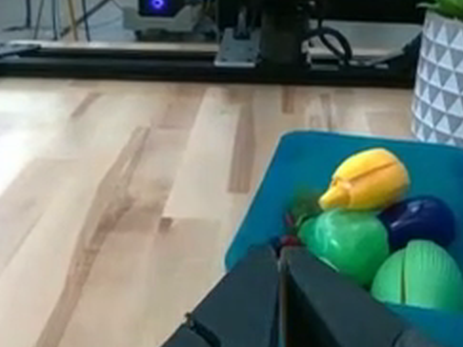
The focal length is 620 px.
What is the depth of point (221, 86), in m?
0.70
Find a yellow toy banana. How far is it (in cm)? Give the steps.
Location: (372, 183)
Edge pixels: (332, 179), (408, 179)
Size in pixels = 408 − 332 = 76 px
True size ≈ 4.6 cm
Distance from the camera = focal length × true size / size in pixels = 620 × 4.6 / 76 = 37.5 cm
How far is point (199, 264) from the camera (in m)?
0.41
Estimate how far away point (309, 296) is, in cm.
8.4
